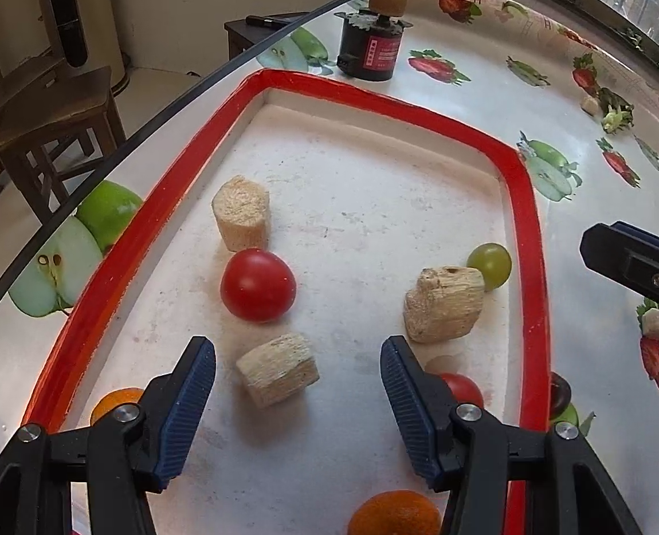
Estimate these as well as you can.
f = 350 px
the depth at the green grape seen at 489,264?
Close to 0.177 meters.

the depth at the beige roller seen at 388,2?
Close to 0.240 meters.

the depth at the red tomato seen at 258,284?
Close to 0.141 meters.

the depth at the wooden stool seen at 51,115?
Close to 0.645 meters.

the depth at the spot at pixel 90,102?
Close to 0.685 meters.

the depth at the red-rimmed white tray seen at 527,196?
Close to 0.206 meters.

